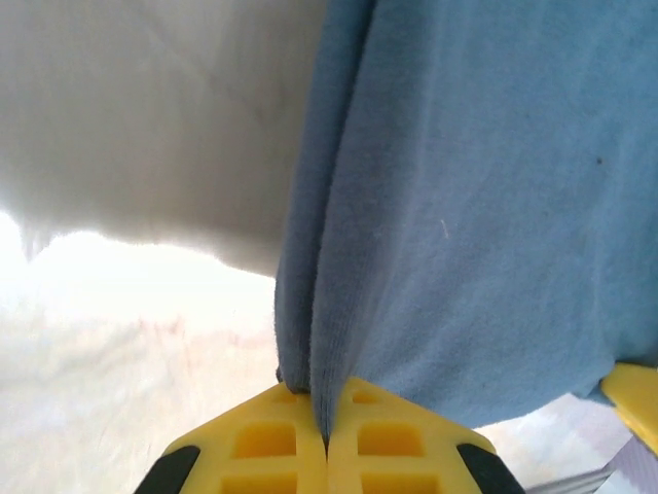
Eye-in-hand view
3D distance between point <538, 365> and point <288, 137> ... 16 cm.
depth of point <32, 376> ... 11 cm.
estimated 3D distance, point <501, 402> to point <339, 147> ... 15 cm.
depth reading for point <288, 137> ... 11 cm.
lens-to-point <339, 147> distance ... 10 cm.
